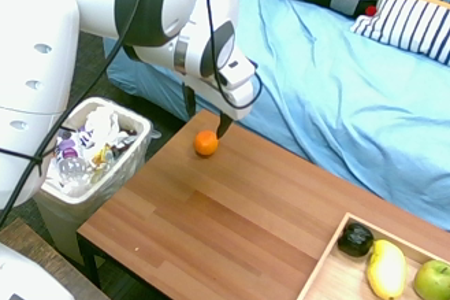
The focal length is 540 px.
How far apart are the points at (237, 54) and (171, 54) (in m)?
0.170
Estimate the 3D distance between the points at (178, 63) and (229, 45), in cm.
9.0
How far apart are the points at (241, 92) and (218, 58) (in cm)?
13.4
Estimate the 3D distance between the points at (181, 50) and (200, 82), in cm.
20.2
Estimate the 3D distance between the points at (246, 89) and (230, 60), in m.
0.060
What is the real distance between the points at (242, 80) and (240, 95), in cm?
2.9
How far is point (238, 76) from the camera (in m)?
0.964
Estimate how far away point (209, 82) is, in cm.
103.4
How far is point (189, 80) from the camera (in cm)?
108.2
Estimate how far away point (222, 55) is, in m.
0.879
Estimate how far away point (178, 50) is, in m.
0.863
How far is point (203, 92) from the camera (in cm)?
106.4
